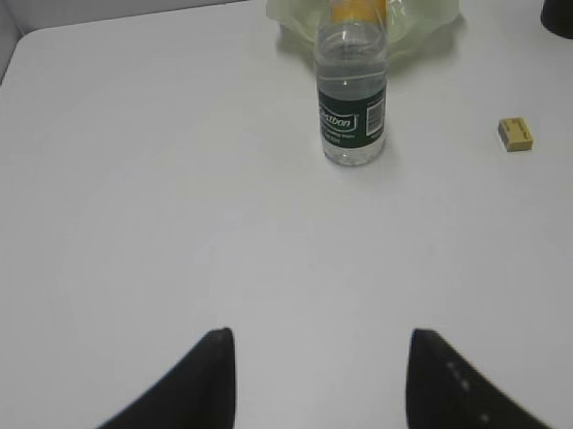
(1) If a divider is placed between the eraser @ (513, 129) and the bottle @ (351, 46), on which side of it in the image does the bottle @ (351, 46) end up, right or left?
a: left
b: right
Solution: a
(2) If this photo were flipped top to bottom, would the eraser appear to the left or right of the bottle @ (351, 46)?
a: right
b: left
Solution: a
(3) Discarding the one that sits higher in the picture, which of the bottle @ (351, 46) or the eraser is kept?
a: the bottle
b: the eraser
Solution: b
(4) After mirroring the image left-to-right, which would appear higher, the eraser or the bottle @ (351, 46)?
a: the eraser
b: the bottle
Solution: b
